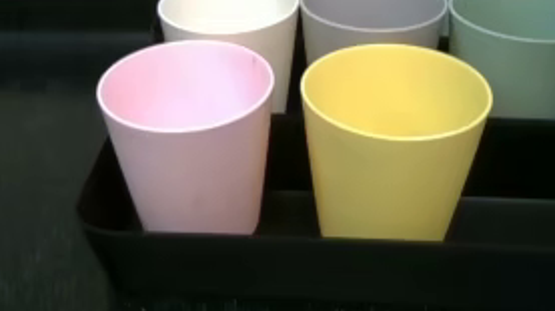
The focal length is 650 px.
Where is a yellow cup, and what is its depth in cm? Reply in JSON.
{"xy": [395, 139], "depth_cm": 22.7}
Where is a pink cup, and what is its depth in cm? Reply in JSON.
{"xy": [187, 135], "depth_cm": 24.5}
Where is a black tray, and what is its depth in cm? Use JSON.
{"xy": [405, 267], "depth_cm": 25.8}
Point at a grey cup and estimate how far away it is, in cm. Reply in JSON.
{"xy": [375, 13], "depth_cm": 36.0}
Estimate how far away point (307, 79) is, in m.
0.27
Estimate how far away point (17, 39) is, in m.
0.53
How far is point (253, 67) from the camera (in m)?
0.29
